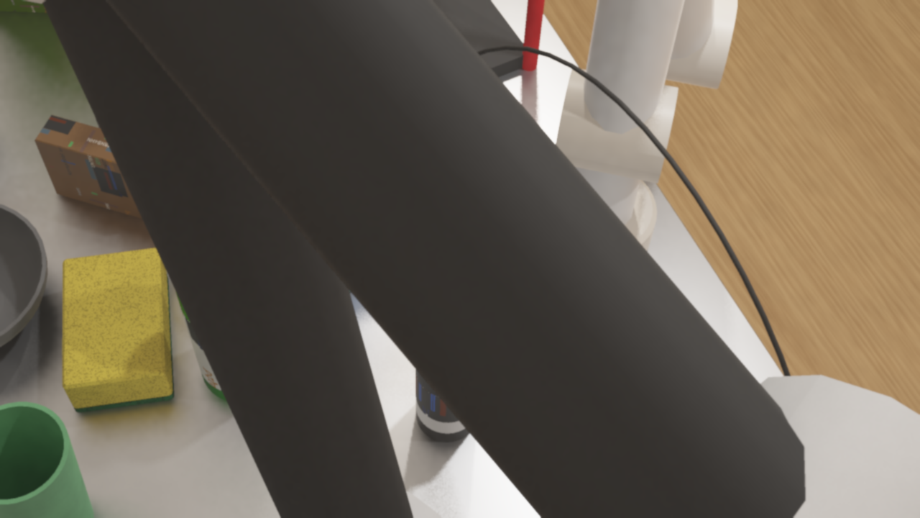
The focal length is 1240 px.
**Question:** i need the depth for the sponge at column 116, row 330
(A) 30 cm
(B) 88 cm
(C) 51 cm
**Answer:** (B)

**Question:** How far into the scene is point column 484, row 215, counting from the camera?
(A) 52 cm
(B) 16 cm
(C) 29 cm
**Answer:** (C)

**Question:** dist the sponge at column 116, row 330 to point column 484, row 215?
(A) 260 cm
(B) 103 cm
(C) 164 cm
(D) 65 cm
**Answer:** (D)

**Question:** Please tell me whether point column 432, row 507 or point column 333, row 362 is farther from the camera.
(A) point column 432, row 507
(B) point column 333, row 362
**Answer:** (A)

